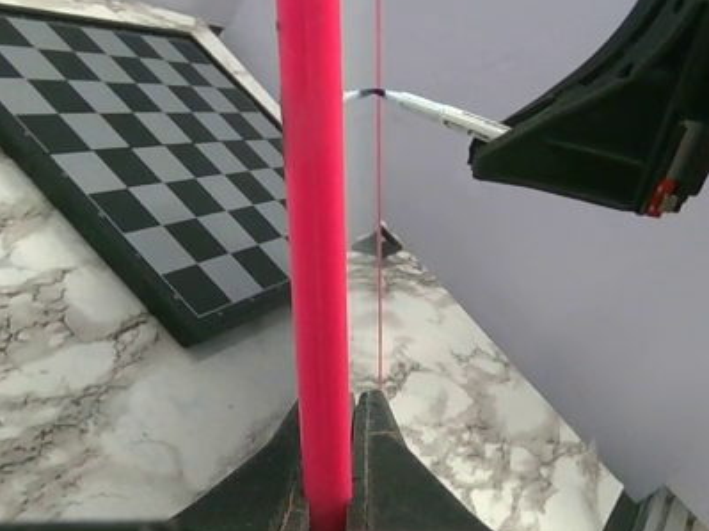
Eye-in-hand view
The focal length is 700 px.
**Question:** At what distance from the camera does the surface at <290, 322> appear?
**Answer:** 51.0 cm

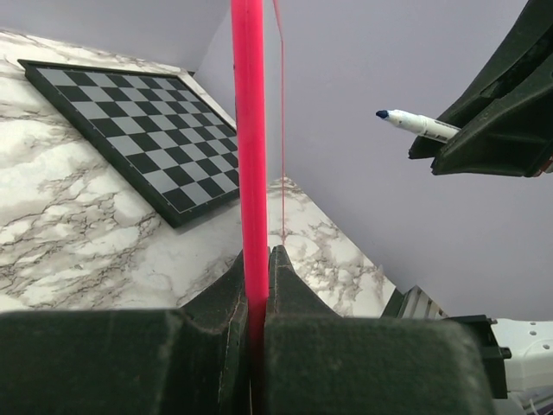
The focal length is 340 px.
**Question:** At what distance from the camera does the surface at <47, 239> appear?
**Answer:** 31.6 cm

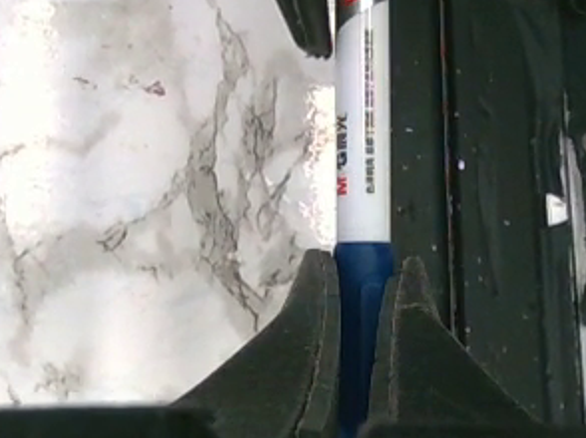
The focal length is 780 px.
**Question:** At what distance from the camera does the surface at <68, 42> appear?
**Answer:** 35.4 cm

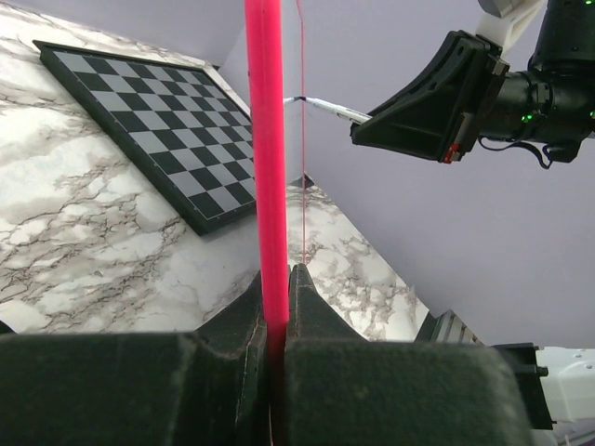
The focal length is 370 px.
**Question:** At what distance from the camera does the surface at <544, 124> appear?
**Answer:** 31.0 cm

